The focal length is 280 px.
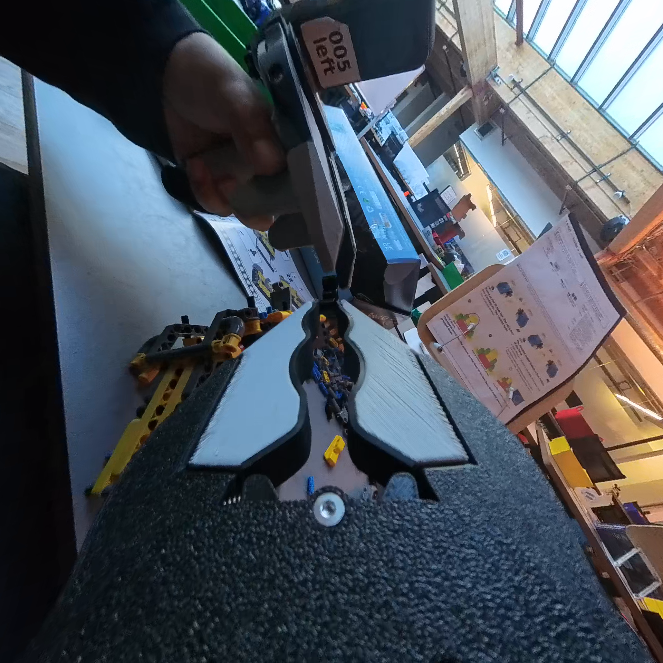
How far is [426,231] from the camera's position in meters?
2.130

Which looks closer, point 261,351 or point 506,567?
point 506,567

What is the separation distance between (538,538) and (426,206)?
3.114m

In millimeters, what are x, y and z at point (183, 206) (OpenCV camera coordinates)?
(-157, -133, 296)

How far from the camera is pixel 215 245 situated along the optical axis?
305 mm

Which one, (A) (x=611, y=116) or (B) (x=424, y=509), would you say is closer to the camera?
(B) (x=424, y=509)

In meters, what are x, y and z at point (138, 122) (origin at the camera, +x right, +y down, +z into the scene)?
(-0.129, -0.141, 0.187)

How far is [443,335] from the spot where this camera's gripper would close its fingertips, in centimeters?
47.3

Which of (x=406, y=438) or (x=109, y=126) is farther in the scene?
(x=109, y=126)

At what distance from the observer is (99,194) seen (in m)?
0.224

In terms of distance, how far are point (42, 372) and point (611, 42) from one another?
785.5 cm

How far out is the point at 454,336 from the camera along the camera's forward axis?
1.865 ft

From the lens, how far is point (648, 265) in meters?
4.960

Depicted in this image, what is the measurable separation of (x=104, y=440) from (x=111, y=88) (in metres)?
0.216

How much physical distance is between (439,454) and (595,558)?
2.222m

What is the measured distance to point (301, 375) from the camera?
0.103m

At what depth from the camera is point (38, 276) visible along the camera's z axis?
6.91 inches

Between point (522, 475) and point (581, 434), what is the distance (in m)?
4.028

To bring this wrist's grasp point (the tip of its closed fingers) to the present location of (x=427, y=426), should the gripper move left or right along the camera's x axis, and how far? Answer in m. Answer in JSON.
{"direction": "right", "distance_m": 0.025}

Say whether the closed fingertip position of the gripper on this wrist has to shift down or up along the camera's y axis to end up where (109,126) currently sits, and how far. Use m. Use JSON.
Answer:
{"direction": "up", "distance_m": 0.184}

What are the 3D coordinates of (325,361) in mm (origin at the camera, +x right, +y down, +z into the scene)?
(-8, 38, 351)

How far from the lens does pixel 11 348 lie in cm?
15.4

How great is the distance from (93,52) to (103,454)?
0.772 ft

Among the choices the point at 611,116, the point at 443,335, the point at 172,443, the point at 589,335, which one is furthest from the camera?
the point at 611,116

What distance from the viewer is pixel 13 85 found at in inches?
20.48

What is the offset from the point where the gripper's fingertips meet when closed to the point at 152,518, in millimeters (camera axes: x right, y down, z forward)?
(-34, 50, -99)

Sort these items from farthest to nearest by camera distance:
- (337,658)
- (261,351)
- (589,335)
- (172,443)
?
(589,335) > (261,351) > (172,443) > (337,658)
